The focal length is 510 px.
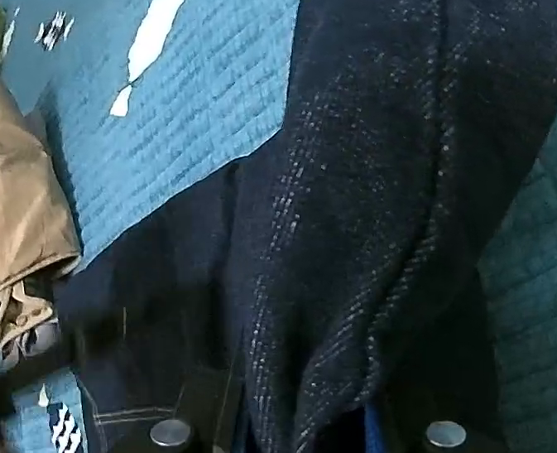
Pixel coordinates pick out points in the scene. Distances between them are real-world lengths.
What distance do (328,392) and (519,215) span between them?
0.139 m

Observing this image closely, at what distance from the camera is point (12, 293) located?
41.4cm

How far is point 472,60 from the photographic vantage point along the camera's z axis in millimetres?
85

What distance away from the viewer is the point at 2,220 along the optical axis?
1.357 feet

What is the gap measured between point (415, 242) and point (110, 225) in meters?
0.363

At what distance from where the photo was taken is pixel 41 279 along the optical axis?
426 mm

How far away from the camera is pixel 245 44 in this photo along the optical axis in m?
0.323

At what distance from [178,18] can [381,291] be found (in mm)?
358

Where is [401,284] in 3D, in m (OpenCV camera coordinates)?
(0.022, 0.010, 0.089)

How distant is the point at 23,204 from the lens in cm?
42.8

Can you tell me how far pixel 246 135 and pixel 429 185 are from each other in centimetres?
23.1

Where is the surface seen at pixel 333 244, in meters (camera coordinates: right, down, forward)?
(0.010, 0.003, 0.094)

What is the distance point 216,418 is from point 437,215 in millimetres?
54

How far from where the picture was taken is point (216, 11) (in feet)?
1.150

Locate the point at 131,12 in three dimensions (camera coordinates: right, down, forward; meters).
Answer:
(-0.141, -0.201, 0.443)

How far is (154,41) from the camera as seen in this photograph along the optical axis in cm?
40.6

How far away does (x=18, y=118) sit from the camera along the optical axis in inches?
19.12

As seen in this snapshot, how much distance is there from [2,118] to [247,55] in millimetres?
299
